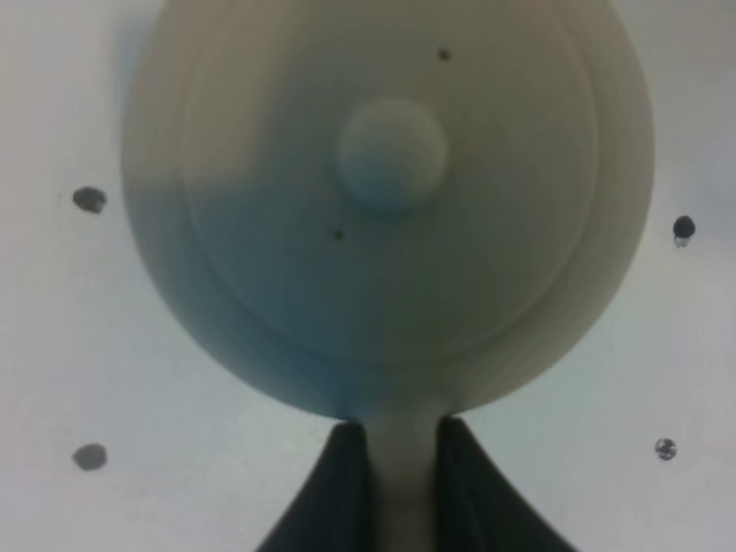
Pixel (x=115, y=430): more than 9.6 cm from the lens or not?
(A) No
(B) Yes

B

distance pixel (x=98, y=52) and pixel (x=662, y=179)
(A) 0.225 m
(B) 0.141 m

B

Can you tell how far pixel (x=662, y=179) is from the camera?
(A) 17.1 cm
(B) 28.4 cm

A

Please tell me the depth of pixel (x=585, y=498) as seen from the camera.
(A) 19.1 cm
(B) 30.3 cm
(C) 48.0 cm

A

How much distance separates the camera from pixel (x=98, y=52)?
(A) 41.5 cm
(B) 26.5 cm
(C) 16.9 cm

C

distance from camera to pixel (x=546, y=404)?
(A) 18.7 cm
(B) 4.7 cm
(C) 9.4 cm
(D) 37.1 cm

A

